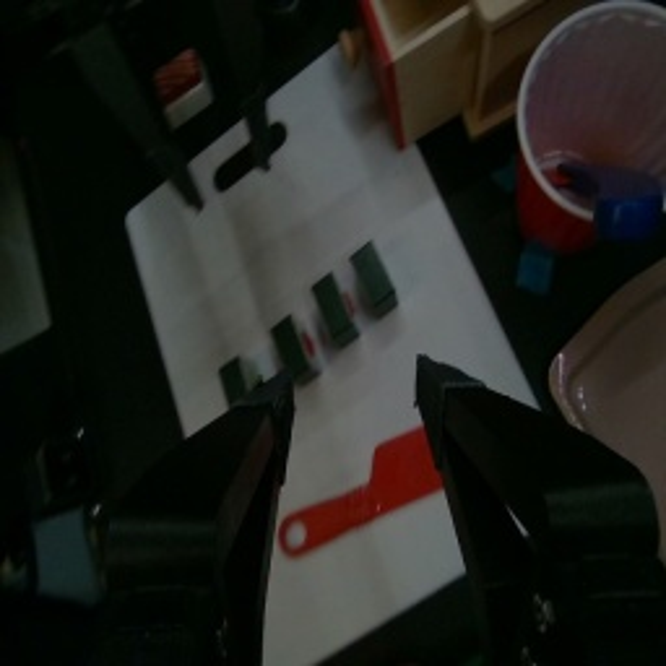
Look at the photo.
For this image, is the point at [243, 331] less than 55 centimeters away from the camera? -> yes
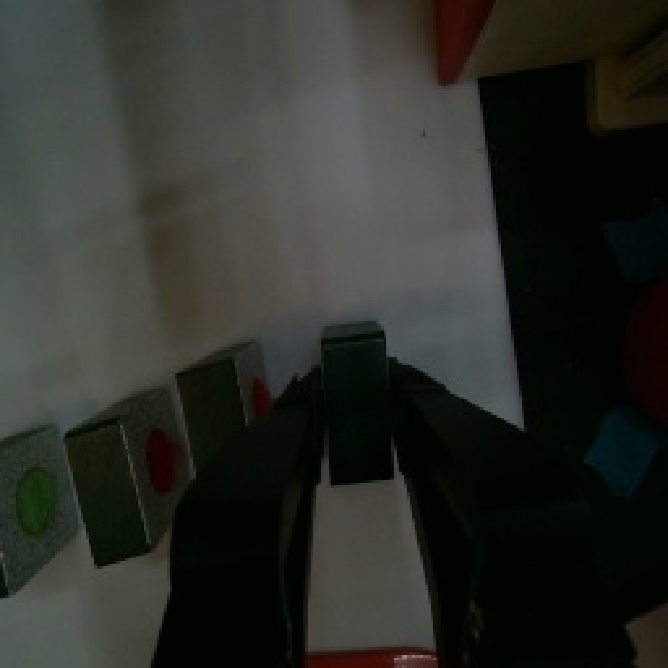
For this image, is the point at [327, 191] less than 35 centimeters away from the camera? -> yes
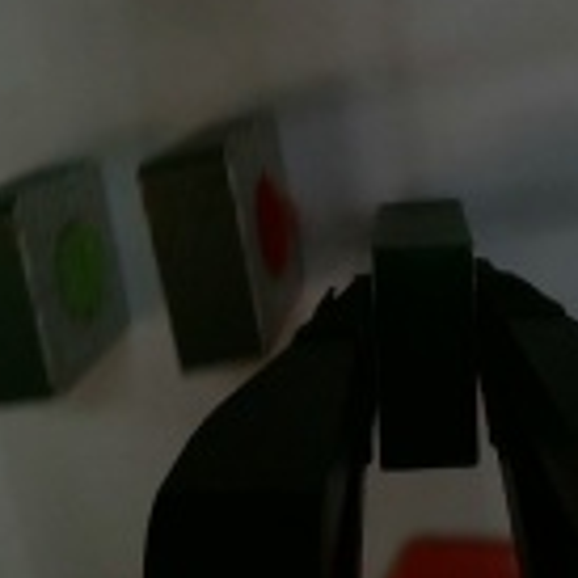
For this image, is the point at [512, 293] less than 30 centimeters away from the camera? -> yes
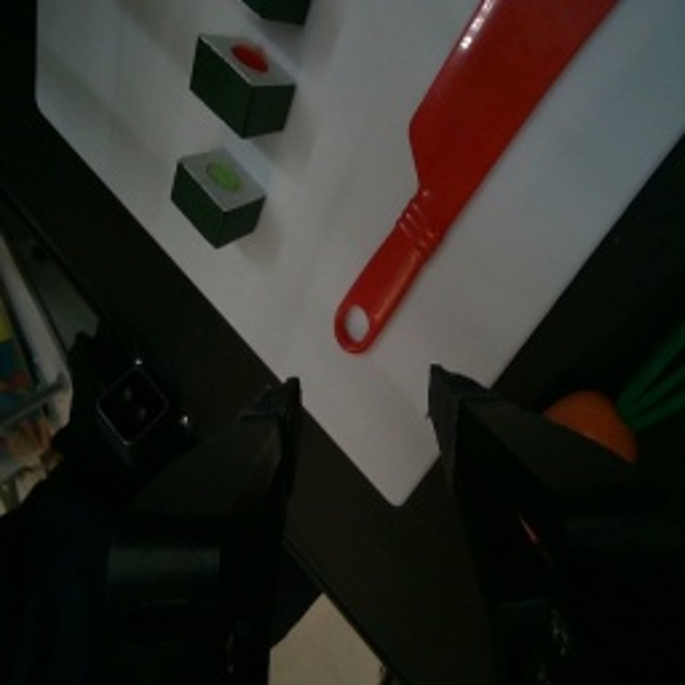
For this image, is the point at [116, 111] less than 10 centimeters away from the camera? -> no
